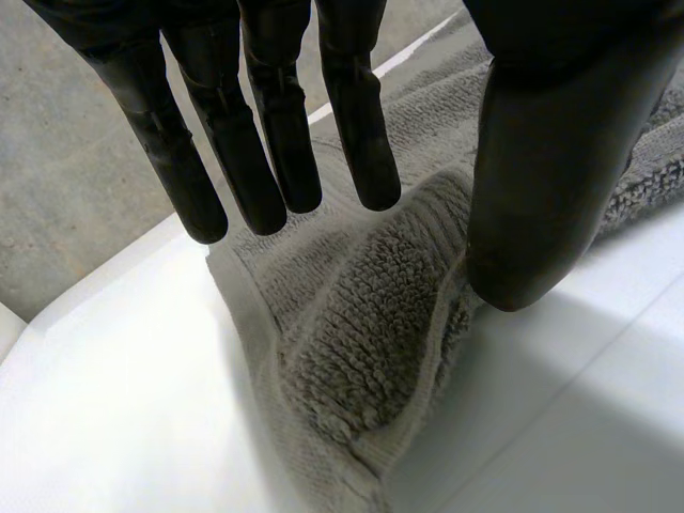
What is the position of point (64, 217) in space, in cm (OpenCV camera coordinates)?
(-34.2, -5.2, 51.1)

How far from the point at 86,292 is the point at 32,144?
182mm

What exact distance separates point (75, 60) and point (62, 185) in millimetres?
145

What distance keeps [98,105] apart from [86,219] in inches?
5.50

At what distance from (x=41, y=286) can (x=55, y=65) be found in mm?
264

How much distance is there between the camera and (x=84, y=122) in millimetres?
494

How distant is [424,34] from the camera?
627 millimetres

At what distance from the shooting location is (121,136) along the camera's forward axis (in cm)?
51.3

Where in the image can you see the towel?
(363, 320)

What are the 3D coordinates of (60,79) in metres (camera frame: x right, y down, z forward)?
(-0.322, -0.206, 0.474)

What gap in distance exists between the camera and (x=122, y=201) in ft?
1.745

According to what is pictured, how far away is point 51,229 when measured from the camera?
0.508 m

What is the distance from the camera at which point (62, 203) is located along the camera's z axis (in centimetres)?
50.6

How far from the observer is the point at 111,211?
53.0cm

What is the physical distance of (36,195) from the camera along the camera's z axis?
0.493m
